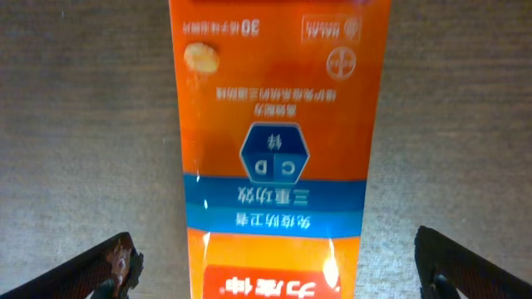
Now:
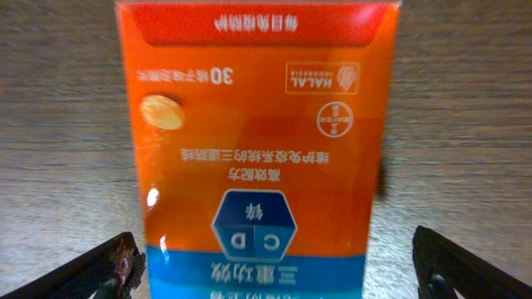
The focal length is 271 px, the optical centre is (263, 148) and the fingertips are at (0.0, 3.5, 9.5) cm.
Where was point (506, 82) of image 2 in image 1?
[493, 44]
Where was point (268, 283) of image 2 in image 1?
[285, 204]
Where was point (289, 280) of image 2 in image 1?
[302, 201]
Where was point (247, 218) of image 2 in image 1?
[268, 147]
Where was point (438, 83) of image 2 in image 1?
[433, 45]
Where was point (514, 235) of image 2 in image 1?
[499, 183]
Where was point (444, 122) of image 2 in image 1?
[438, 81]
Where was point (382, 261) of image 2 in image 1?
[382, 207]
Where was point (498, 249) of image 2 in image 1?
[484, 196]
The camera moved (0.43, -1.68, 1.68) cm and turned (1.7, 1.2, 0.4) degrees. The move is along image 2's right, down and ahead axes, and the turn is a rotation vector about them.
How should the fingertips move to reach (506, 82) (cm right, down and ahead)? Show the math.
In image 1: (493, 44)
Lens distortion: small
With the camera's turn undone = (493, 44) rotated by (-1.7, -1.2, -0.4) degrees = (480, 53)
Disparity in y = 53 - 82 = -29 px
Pixels from centre = 53 - 148 = -95 px
Depth = (focal length * move down - pixels from centre * move ahead) / disparity = (271 * (-1.68) - (-95) * 1.68) / (-29) = (-455.28 - (-159.6)) / (-29) = -295.68 / (-29) = 10.2 cm
Right of the camera ~ 9.3 cm
Down from the camera ~ -2.5 cm
Offset = (right, down, depth) - fingertips = (9.3, -2.5, 10.2) - (0.0, 3.5, 9.5) = (9.3, -6.0, 0.7) cm
If I closed now, would that point be between the fingertips? no
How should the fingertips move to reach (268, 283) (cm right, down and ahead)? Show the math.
In image 1: (285, 204)
Lens distortion: small
With the camera's turn undone = (285, 204) rotated by (-1.7, -1.2, -0.4) degrees = (280, 212)
Disparity in y = 212 - 283 = -71 px
Pixels from centre = 212 - 148 = 64 px
Depth = (focal length * move down - pixels from centre * move ahead) / disparity = (271 * (-1.68) - 64 * 1.68) / (-71) = (-455.28 - 107.52) / (-71) = -562.8 / (-71) = 7.9 cm
Right of the camera = (x - centre x) * depth / focal length = (268 - 263) * 7.9 / 271 = 0.1 cm
Down from the camera = (y - centre y) * depth / focal length = (283 - 148) * 7.9 / 271 = 3.9 cm
Offset = (right, down, depth) - fingertips = (0.1, 3.9, 7.9) - (0.0, 3.5, 9.5) = (0.1, 0.4, -1.6) cm
If I closed now, would that point be between the fingertips? yes
